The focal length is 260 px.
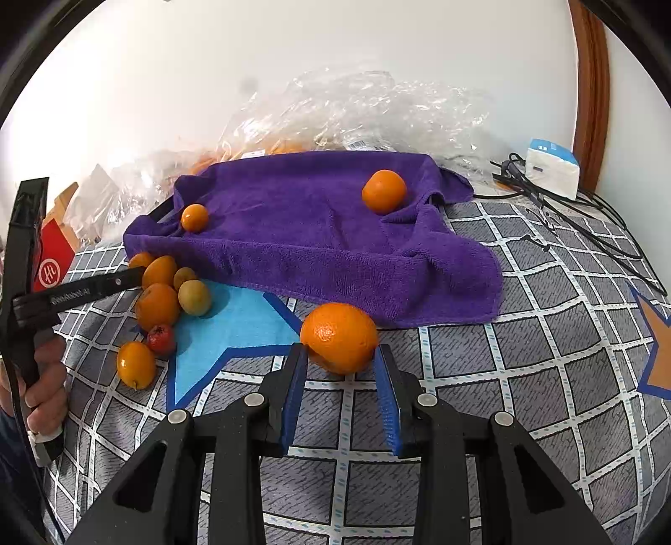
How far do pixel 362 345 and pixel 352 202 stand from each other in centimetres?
18.4

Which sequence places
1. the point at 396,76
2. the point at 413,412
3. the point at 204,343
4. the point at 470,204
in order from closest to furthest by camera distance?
the point at 413,412, the point at 204,343, the point at 470,204, the point at 396,76

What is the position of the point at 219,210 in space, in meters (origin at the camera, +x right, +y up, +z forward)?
(-0.151, 0.094, 0.288)

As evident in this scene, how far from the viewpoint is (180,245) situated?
0.188 meters

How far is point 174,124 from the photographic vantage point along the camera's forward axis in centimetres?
41.5

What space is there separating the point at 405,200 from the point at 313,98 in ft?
0.956

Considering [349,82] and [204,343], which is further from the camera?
[349,82]

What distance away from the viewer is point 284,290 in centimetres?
17.6

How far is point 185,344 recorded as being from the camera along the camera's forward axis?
0.516 feet

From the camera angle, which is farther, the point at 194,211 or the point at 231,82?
the point at 231,82

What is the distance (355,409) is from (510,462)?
0.273 feet

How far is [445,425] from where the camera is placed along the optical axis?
0.063m

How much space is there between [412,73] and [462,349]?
44.9cm

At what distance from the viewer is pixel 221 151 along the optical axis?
39.0 cm

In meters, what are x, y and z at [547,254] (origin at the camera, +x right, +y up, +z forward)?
(0.172, 0.027, 0.165)

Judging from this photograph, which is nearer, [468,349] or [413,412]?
[413,412]

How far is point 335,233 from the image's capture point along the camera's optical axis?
21.7 cm

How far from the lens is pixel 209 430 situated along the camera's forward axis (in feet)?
0.207

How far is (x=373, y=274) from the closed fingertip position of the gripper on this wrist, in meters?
0.048

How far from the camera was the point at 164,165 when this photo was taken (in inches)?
13.69

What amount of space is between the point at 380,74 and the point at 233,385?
481mm

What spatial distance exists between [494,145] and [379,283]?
444 millimetres

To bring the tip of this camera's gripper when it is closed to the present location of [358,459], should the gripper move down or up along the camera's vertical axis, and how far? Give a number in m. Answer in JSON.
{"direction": "down", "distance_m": 0.042}

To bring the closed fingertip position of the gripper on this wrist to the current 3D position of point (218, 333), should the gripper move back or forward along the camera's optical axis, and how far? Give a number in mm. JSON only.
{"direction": "forward", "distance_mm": 32}

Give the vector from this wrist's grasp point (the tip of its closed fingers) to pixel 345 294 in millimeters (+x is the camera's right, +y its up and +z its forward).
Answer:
(1, 31, 28)

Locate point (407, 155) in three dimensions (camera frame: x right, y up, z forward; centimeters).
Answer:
(7.7, 15.4, 27.3)

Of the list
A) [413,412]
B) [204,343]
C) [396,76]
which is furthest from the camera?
[396,76]
